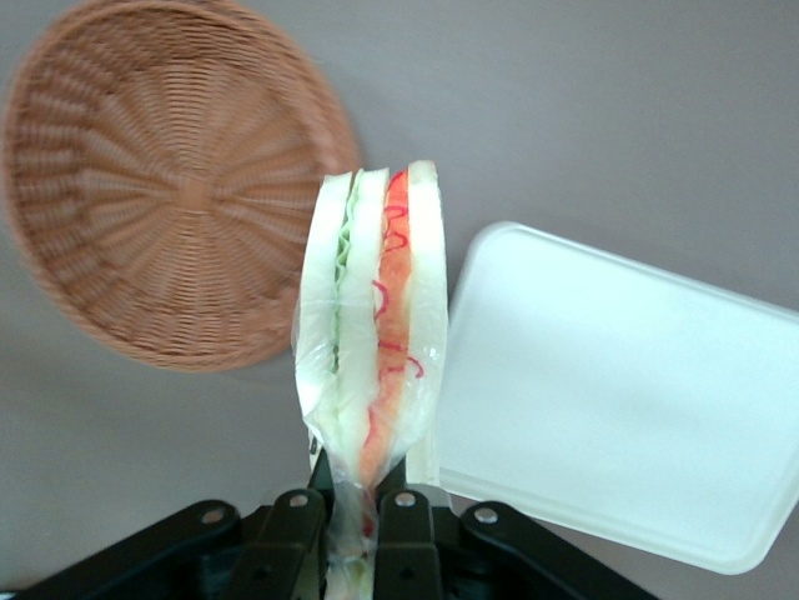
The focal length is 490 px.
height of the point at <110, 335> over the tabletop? around 5 cm
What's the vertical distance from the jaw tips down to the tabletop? around 29 cm
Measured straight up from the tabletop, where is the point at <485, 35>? around 0 cm
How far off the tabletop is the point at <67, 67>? around 4 cm
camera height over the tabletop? around 44 cm
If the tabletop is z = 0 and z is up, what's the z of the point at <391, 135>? around 0 cm
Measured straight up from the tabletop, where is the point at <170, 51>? around 2 cm
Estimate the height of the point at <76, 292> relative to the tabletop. around 4 cm
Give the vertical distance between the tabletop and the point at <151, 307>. around 2 cm
